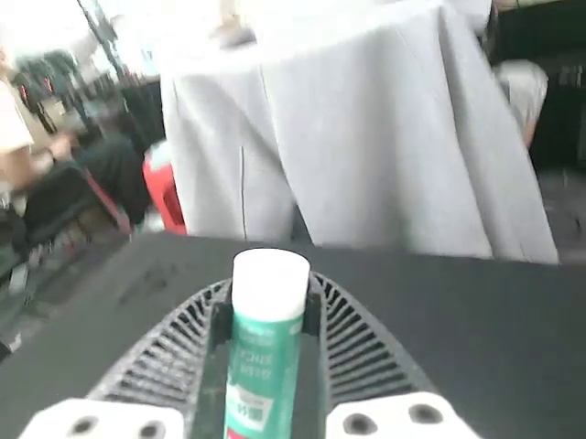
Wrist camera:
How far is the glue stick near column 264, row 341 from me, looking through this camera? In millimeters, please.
118

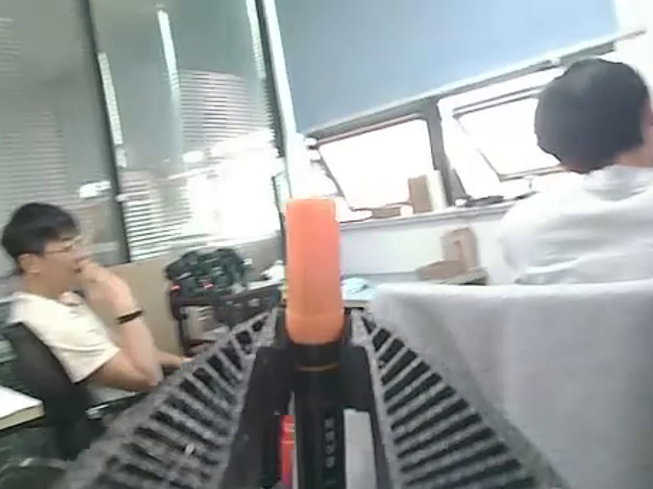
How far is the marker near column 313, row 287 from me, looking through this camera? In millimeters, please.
129

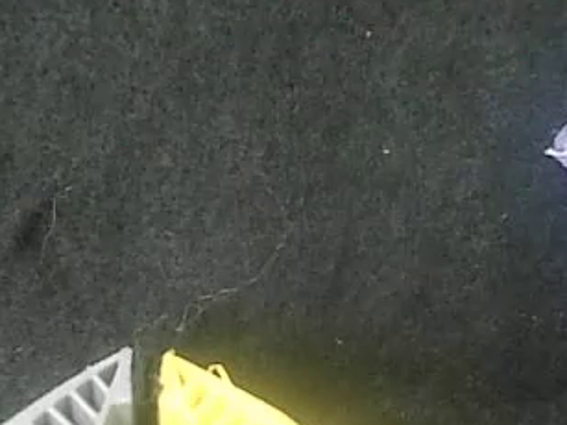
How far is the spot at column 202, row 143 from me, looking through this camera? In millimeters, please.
152

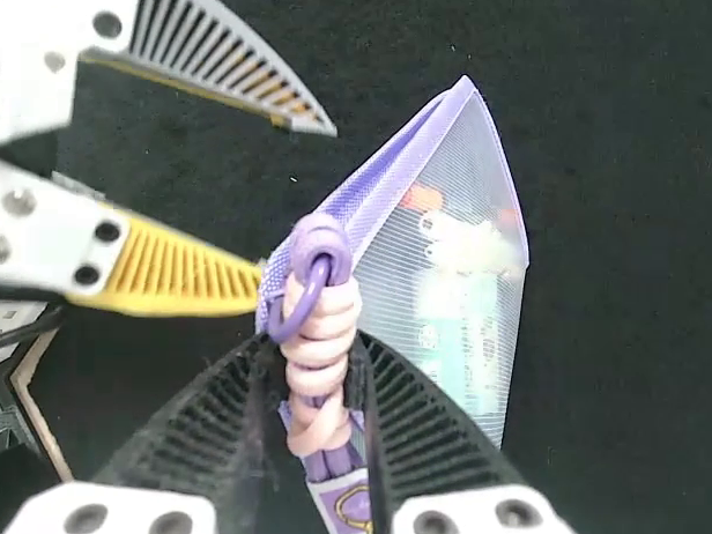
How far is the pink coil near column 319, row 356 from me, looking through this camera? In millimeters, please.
115

